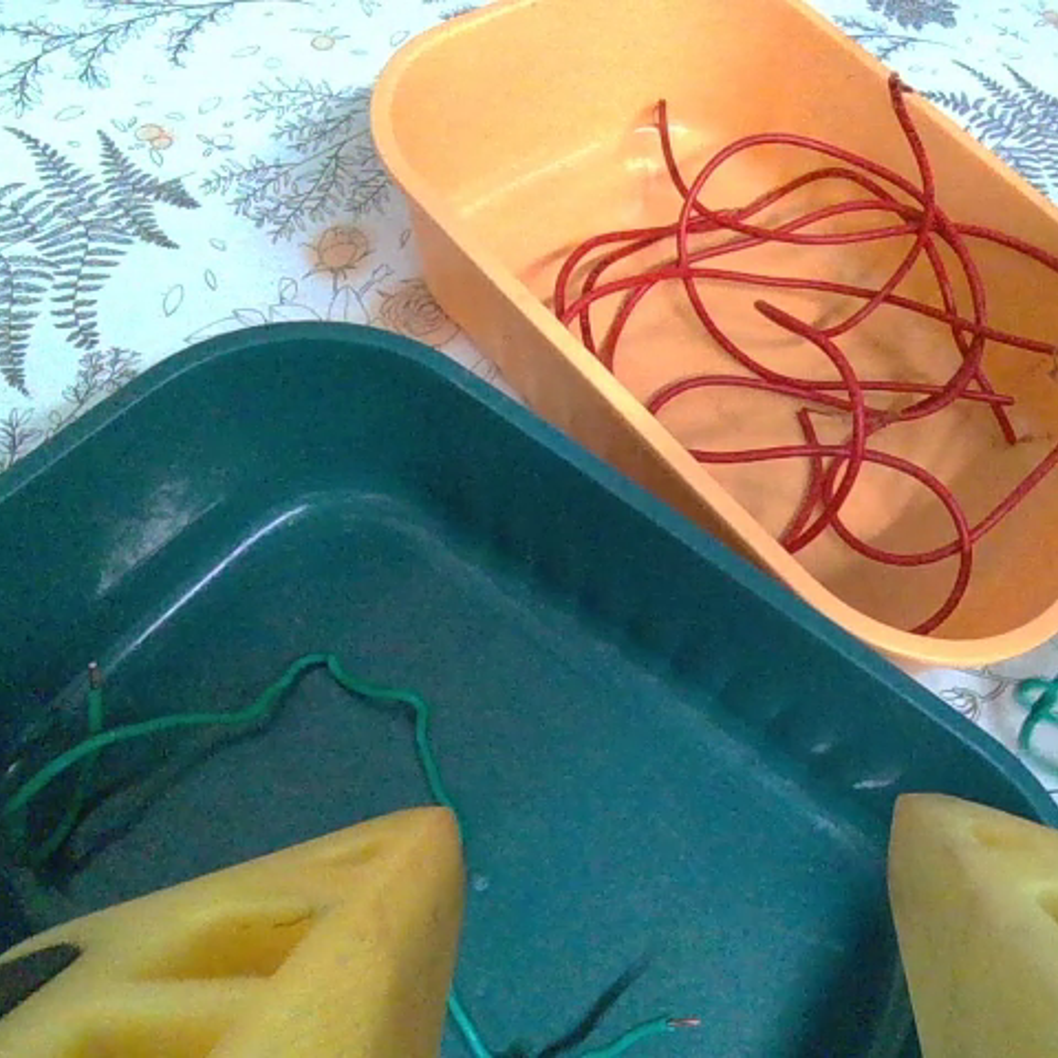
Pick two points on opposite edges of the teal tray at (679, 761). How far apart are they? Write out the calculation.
True size ~ 13.7 cm
Opposite edges: (464, 999), (537, 420)
Size in the image = sqrt((537 - 464)**2 + (999 - 420)**2) = 584 px
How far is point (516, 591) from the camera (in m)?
0.243
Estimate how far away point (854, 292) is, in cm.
30.4
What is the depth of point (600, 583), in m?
0.225
